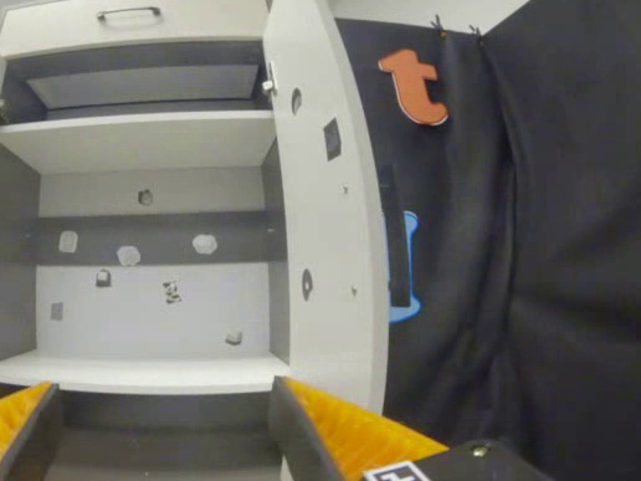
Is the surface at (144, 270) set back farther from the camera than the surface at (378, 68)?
No.

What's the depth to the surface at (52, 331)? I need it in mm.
655

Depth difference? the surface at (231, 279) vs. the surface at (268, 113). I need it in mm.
220

